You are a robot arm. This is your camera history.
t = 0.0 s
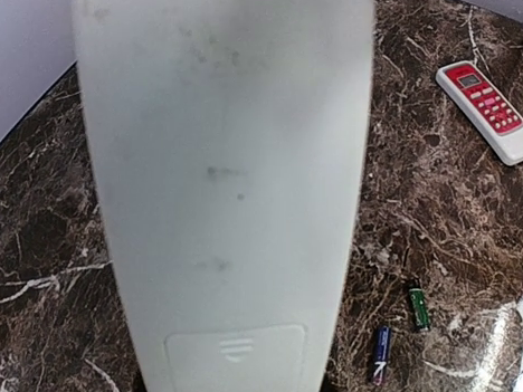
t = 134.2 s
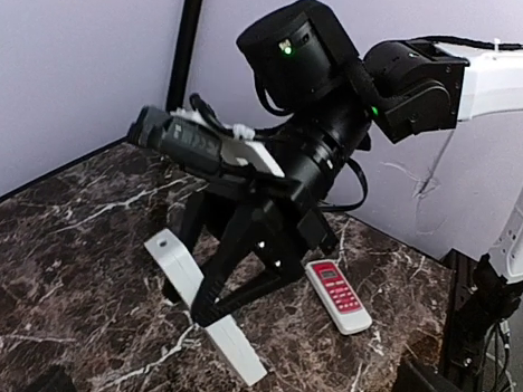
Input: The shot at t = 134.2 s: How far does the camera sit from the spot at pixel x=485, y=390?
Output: Approximately 0.470 meters.
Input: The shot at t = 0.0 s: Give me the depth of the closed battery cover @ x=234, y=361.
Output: Approximately 0.063 meters.
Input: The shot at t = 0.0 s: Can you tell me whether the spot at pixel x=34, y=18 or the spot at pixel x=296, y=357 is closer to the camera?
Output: The spot at pixel x=296, y=357.
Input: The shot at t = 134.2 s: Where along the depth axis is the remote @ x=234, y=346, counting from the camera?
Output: Approximately 0.271 meters.
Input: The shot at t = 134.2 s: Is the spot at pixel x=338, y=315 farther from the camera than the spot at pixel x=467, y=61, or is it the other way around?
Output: The spot at pixel x=338, y=315.
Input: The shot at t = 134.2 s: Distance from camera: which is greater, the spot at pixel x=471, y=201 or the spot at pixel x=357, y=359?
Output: The spot at pixel x=471, y=201.
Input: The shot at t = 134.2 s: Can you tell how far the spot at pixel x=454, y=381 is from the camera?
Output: Approximately 0.474 meters.
